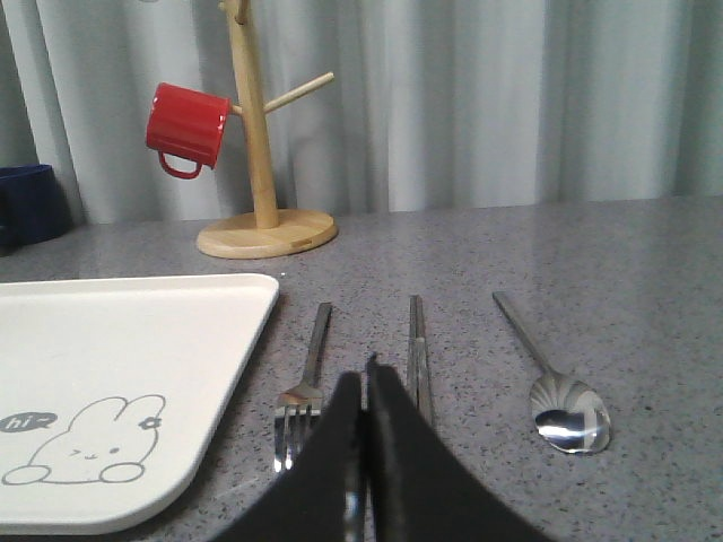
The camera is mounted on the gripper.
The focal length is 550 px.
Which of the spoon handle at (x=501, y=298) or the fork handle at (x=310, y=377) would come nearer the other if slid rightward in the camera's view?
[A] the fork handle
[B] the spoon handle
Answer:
A
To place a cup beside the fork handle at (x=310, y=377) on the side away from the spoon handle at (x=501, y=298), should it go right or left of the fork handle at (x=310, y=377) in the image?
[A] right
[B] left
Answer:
B
